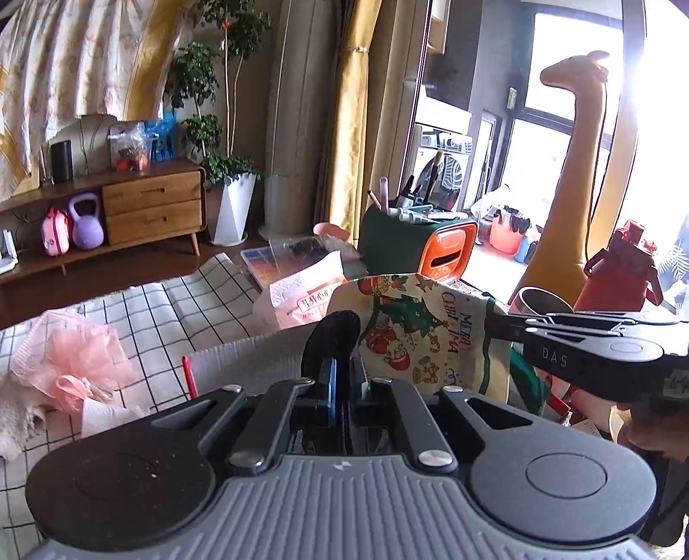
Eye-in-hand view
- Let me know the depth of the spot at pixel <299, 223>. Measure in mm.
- 1816mm
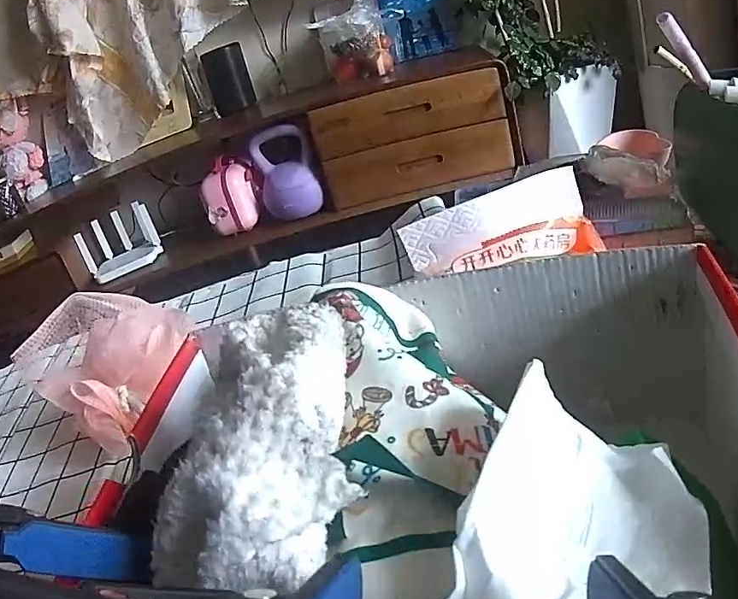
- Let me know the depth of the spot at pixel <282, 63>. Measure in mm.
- 1897mm
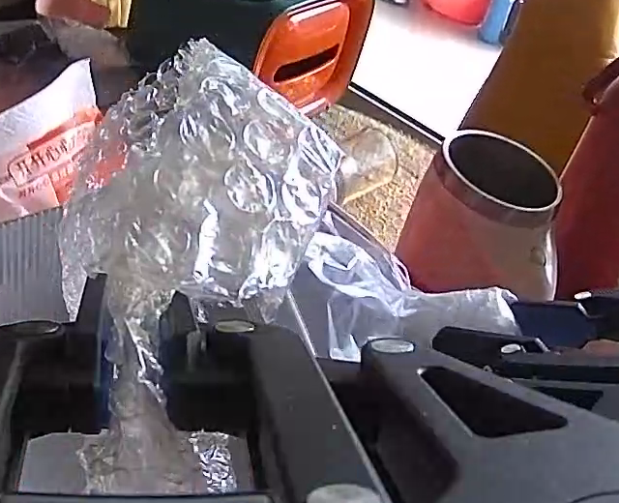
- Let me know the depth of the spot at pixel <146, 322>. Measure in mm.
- 136mm
